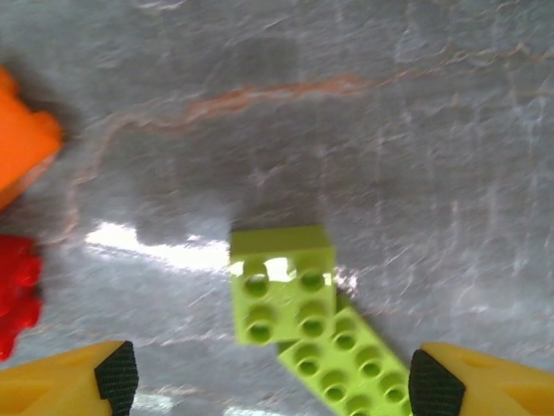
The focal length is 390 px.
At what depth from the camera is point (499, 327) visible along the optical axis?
0.153m

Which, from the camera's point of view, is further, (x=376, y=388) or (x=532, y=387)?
(x=376, y=388)

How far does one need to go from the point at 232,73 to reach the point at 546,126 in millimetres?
102

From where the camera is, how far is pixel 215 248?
5.20 inches

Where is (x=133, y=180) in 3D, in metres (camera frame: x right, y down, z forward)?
(-0.045, -0.009, 0.122)

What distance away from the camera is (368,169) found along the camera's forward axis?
12.8 centimetres

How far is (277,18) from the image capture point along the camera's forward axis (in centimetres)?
11.1

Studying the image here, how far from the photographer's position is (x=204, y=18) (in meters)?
0.110

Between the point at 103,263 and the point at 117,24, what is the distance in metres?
0.075

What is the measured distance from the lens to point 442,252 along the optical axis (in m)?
0.140

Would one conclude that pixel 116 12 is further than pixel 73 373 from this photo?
Yes

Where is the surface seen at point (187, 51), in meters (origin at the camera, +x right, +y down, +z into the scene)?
(-0.026, -0.045, 0.112)

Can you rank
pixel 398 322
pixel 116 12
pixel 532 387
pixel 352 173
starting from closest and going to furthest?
pixel 532 387 < pixel 116 12 < pixel 352 173 < pixel 398 322

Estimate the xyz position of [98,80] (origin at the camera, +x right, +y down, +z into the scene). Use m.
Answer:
(-0.052, -0.037, 0.112)

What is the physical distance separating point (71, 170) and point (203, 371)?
8.8 centimetres

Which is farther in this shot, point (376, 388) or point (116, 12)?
point (376, 388)

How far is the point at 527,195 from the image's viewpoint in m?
0.136

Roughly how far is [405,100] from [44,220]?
121 mm

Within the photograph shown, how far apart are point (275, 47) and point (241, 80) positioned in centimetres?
1.3

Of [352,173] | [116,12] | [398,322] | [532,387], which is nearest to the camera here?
[532,387]

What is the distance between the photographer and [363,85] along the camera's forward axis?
0.119 meters

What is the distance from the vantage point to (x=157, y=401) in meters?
0.151

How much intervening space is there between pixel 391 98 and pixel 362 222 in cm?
4.1
